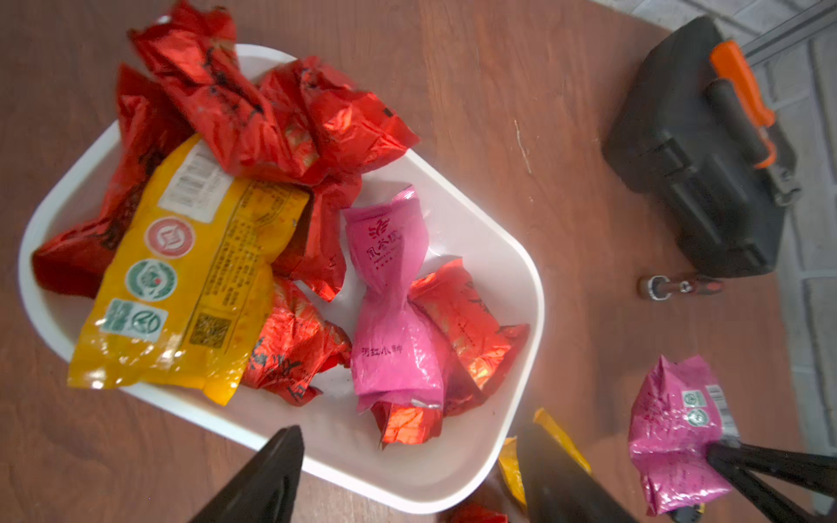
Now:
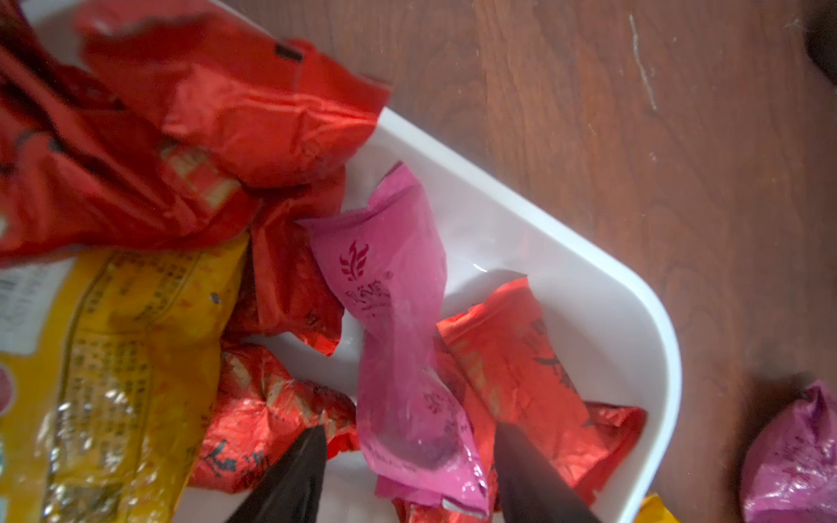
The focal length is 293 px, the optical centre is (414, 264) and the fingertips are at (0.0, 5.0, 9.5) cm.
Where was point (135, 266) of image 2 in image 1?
[262, 191]
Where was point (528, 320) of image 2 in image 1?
[463, 282]
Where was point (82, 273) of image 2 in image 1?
[237, 187]
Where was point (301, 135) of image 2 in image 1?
[372, 147]
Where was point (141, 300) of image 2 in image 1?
[265, 209]
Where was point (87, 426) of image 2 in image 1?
[223, 275]
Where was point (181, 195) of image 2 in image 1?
[294, 156]
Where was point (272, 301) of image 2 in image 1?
[316, 239]
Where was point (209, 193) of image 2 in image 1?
[303, 159]
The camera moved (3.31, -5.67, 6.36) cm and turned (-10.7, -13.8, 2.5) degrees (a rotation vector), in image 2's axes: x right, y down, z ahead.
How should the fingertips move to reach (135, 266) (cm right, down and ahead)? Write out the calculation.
Same point in image 1: (262, 191)
Lens distortion: small
With the camera's turn undone = (262, 191) rotated by (10.7, 13.8, -2.5) degrees = (333, 144)
Disparity in x = 333 - 135 = 198 px
Pixels from centre = 333 - 414 = -81 px
Depth = (focal length × move right - pixels from centre × move ahead) / disparity = (293 × 3.31 - (-81) × 6.36) / 198 = (969.83 - (-515.16)) / 198 = 1484.99 / 198 = 7.5 cm
Right of the camera = (x - centre x) × depth / focal length = (135 - 414) × 7.5 / 293 = -7.1 cm
Down from the camera = (y - centre y) × depth / focal length = (266 - 264) × 7.5 / 293 = 0.1 cm
From the fingertips = (right, down, depth) - fingertips = (-7.1, 0.1, 7.5) - (0.0, 5.0, 9.5) = (-7.1, -4.9, -2.0) cm
Between the fingers? no
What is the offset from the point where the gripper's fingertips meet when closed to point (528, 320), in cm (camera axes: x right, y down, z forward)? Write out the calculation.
Same point in image 1: (463, 282)
Lens distortion: small
With the camera's turn undone = (463, 282) rotated by (10.7, 13.8, -2.5) degrees = (541, 222)
Disparity in y = 222 - 320 = -98 px
Pixels from centre = 222 - 264 = -42 px
Depth = (focal length × move down - pixels from centre × move ahead) / disparity = (293 × (-5.67) - (-42) × 6.36) / (-98) = (-1661.31 - (-267.12)) / (-98) = -1394.19 / (-98) = 14.2 cm
Right of the camera = (x - centre x) × depth / focal length = (528 - 414) × 14.2 / 293 = 5.5 cm
Down from the camera = (y - centre y) × depth / focal length = (320 - 264) × 14.2 / 293 = 2.7 cm
From the fingertips = (right, down, depth) - fingertips = (5.5, 2.7, 14.2) - (0.0, 5.0, 9.5) = (5.5, -2.3, 4.7) cm
Between the fingers? no
